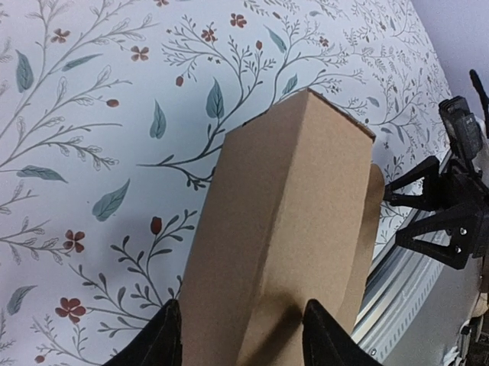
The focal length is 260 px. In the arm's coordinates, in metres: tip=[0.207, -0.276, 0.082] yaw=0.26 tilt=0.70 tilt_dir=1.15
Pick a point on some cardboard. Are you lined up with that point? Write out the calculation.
Cardboard: at (287, 228)
Spot straight below the gripper: (243, 313)
Gap right in the image ~ 0.014 m
Gap up in the image ~ 0.034 m
Image right, in the arm's axes = (cos(yaw), sin(yaw)) = (cos(0.26), sin(0.26)) = (0.966, 0.257)
Image up, in the arm's axes = (-sin(yaw), cos(yaw)) = (-0.257, 0.966)
Move = gap right * image right + gap up * image up = 0.014 * (0.966, 0.257) + 0.034 * (-0.257, 0.966) = (0.005, 0.036) m
New position = tip + move = (0.207, -0.276) + (0.005, 0.036) = (0.212, -0.240) m
Length of the move = sqrt(0.005**2 + 0.036**2) = 0.036 m
Lined up (within 0.02 m)? 0.036 >= 0.02, so no
